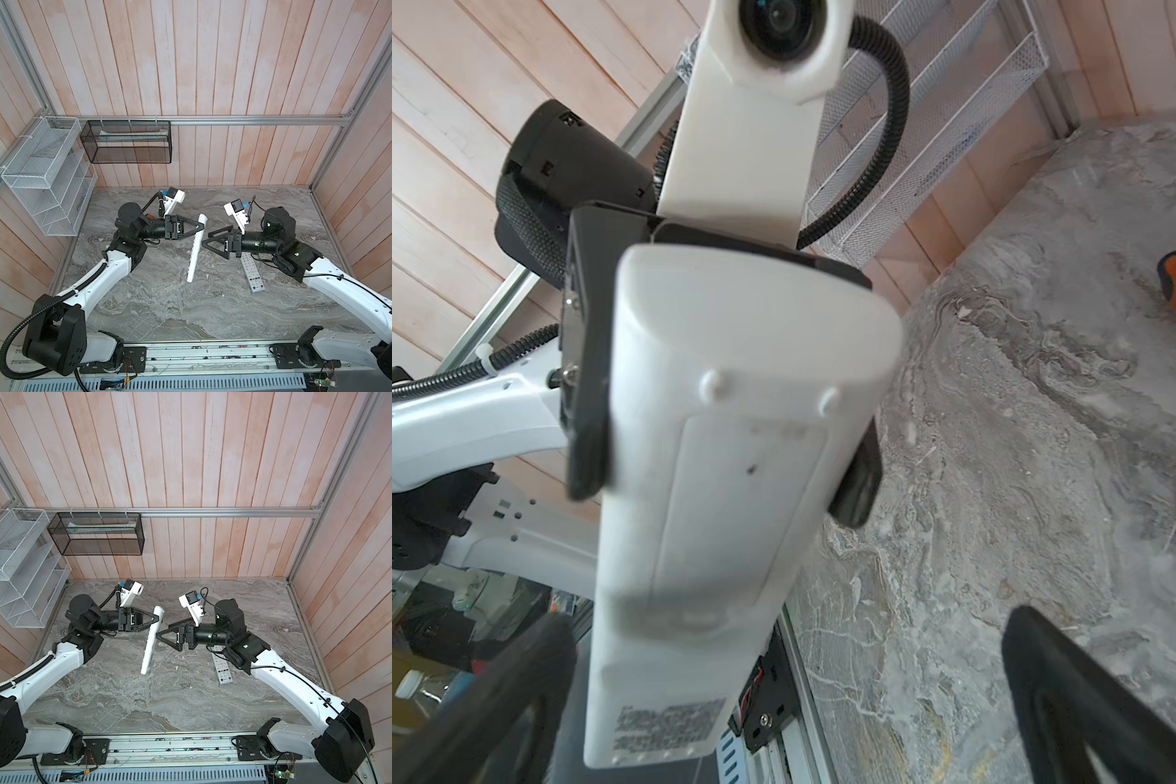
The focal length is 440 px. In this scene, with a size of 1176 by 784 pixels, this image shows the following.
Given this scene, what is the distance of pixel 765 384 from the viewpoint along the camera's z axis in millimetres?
68

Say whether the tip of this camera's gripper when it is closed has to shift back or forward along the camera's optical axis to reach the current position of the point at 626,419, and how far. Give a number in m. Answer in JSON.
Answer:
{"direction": "back", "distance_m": 0.022}

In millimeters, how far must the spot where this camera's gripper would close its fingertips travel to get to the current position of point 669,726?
78

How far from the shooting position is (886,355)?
0.074m

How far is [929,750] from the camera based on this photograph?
33.9cm

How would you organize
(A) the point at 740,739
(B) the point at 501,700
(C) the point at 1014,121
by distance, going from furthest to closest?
(C) the point at 1014,121 → (A) the point at 740,739 → (B) the point at 501,700

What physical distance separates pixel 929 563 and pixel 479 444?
38.5 centimetres

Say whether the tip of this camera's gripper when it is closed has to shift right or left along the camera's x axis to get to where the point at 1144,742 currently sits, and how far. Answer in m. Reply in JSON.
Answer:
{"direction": "right", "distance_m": 0.051}

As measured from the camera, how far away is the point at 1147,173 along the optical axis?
0.499m

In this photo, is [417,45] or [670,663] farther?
[417,45]

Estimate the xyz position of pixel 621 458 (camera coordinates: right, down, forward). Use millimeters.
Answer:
(-29, 11, 77)

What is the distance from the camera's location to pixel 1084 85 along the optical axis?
0.619m

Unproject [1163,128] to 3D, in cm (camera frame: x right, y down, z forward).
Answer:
(45.5, -29.7, 52.0)

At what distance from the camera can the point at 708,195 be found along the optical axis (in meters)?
0.134

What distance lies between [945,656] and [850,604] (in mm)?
115

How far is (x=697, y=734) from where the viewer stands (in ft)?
0.493

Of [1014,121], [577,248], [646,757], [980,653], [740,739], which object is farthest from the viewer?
[1014,121]

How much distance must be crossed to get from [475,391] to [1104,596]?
1.453ft

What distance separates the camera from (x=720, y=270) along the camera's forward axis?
70mm

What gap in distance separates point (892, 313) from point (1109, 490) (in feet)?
1.228

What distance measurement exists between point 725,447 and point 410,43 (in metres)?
0.690

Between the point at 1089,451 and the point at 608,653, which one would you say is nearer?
the point at 608,653

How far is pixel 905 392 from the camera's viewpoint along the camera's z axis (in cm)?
58.4

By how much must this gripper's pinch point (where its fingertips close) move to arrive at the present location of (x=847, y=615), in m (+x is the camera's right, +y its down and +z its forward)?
(0.066, 0.168, 0.362)

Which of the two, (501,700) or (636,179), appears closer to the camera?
(501,700)

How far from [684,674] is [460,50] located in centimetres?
67.1

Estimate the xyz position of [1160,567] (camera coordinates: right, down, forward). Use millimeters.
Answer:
(260, 113, 303)
